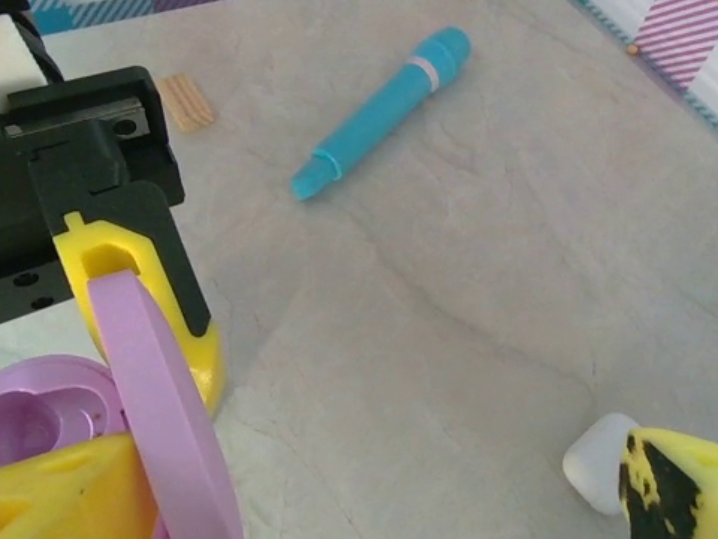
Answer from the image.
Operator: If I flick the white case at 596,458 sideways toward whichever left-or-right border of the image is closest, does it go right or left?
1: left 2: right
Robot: 2
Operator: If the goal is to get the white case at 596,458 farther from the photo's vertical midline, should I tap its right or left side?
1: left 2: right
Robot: 1
